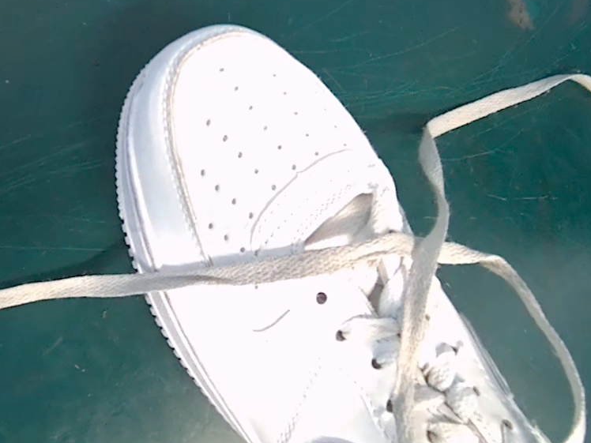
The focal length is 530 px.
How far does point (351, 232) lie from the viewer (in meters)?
0.183

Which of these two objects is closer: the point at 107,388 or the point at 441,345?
the point at 441,345

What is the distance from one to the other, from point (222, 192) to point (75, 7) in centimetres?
10.2

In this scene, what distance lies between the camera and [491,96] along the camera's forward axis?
0.272m

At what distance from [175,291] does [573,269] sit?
0.692ft

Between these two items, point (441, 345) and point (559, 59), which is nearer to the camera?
point (441, 345)

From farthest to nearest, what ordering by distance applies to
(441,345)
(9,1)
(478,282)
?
(478,282) → (9,1) → (441,345)

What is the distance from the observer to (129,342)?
0.696 feet

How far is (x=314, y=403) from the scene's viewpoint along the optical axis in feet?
0.599

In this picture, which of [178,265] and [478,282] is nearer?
[178,265]

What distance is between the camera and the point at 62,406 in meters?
0.203

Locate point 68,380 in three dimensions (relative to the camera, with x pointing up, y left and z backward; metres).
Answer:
(-0.059, 0.090, -0.204)

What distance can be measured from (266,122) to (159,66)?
42mm

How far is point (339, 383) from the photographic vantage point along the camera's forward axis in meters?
0.180

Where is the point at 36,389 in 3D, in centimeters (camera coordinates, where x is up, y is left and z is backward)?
(-6.1, 10.1, -20.0)

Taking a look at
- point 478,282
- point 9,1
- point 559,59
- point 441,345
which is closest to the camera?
point 441,345

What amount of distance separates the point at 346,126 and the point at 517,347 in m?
0.152

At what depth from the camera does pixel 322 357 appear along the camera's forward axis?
181 mm

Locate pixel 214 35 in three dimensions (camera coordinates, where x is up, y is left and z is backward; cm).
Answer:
(5.9, 2.9, -18.4)

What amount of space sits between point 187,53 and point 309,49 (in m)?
0.079

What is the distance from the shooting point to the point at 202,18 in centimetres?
22.9

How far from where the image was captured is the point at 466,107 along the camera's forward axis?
0.266 meters
